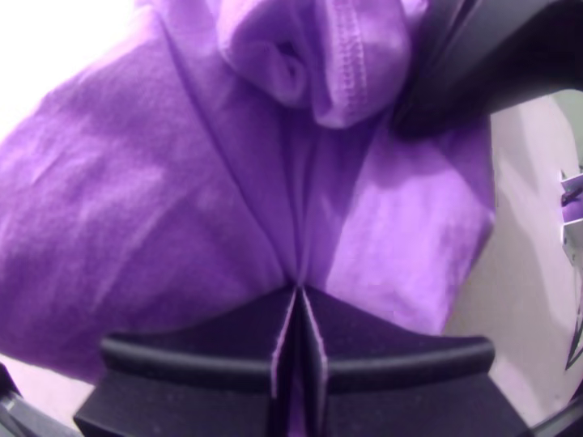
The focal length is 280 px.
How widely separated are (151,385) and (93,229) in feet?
0.17

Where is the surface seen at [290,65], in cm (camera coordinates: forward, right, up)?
(8.5, -0.1, 5.2)

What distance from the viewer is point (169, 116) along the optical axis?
0.08 metres

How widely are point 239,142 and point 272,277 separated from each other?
48 mm

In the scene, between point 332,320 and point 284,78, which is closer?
point 332,320

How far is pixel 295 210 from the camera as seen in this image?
10.1 centimetres

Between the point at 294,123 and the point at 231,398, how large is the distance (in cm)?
9.1

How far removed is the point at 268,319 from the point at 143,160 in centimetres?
5.9

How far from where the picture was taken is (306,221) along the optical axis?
10.1 cm

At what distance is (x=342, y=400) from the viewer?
0.117ft

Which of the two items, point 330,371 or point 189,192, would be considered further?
point 189,192

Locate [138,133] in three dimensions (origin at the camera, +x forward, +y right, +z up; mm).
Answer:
(74, -47, 26)

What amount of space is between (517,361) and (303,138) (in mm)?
202

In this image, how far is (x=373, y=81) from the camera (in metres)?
0.08

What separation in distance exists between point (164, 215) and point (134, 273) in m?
0.02

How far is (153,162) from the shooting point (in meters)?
0.08

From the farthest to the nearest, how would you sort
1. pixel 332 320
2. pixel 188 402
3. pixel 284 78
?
pixel 284 78 > pixel 332 320 > pixel 188 402

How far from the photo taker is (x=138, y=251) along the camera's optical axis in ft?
0.24

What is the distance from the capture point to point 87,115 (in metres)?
0.07

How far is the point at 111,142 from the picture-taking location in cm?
7.0

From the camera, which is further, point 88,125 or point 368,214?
point 368,214

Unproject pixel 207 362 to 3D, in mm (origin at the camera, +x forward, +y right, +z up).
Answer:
(36, -12, -21)

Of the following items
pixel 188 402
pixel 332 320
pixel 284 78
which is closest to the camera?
pixel 188 402
